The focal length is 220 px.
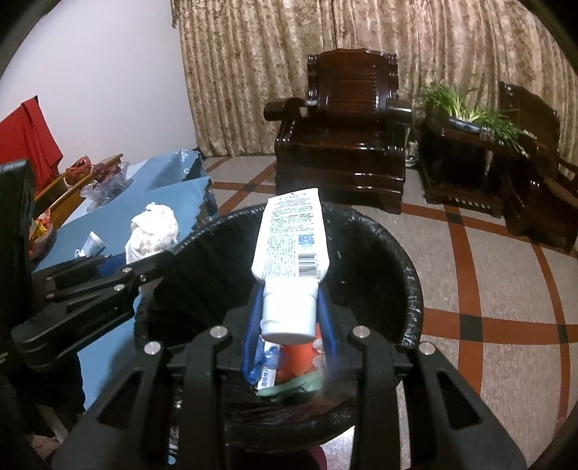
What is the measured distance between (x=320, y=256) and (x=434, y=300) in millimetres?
813

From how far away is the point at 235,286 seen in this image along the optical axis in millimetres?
381

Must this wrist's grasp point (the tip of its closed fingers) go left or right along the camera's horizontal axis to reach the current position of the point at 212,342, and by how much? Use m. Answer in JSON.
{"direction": "left", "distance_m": 0.029}

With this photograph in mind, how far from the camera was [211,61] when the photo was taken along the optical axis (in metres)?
1.699

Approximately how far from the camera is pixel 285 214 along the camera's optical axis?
0.554ft

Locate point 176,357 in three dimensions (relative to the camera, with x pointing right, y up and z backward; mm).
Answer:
(-42, -45, -66)

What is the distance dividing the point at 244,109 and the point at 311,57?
0.937 m

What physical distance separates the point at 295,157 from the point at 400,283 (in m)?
1.152

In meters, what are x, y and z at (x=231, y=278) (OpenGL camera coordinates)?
(-0.102, -0.072, -0.373)

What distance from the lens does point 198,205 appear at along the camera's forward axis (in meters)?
0.472

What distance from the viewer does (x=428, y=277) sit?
78.4 centimetres

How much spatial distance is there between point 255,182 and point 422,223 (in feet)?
4.035

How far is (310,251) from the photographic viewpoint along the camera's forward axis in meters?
0.136

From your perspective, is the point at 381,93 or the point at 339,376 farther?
the point at 381,93

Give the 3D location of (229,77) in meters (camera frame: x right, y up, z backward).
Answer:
(-0.618, 1.638, -1.781)

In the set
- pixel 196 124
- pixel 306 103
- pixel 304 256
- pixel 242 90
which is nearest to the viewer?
pixel 304 256

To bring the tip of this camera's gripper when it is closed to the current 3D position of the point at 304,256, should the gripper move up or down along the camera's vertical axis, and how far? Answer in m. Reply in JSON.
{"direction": "up", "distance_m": 0.025}

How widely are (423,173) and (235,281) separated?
1.544 metres

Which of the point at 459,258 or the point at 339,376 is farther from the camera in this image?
the point at 459,258

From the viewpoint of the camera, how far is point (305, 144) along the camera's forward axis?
1.176 meters

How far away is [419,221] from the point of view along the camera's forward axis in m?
1.068

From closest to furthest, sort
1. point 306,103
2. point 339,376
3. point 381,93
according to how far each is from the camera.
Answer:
point 339,376
point 381,93
point 306,103

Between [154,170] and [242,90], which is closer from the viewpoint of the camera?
[154,170]

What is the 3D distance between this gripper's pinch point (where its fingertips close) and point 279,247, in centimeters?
3.4

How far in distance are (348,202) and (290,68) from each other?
4.568 feet

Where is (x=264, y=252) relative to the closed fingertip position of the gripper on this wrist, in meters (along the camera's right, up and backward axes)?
(-0.017, 0.027, -0.010)

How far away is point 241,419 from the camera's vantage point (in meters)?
0.137
